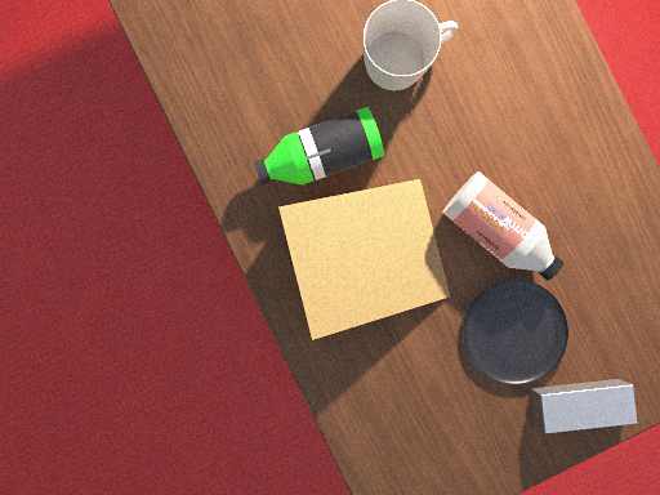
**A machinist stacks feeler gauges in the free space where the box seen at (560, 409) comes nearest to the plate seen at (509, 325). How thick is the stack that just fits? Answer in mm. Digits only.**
8

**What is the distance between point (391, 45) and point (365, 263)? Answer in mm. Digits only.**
286

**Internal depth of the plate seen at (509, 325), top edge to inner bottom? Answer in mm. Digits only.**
8

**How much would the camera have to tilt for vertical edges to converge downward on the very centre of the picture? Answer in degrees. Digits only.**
1

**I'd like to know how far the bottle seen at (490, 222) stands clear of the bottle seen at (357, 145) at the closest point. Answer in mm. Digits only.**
101

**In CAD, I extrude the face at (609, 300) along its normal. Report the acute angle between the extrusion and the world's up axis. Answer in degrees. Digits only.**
0

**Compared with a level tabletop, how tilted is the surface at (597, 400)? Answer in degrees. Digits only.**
0

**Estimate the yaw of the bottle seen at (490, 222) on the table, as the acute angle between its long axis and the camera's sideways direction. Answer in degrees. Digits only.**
40

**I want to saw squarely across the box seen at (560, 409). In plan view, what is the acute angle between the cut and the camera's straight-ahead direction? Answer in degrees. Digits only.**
6

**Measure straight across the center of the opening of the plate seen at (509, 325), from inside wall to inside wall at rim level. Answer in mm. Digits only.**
132

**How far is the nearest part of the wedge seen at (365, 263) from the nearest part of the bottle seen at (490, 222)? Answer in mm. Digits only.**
22

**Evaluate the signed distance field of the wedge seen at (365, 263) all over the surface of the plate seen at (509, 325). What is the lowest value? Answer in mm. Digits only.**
26

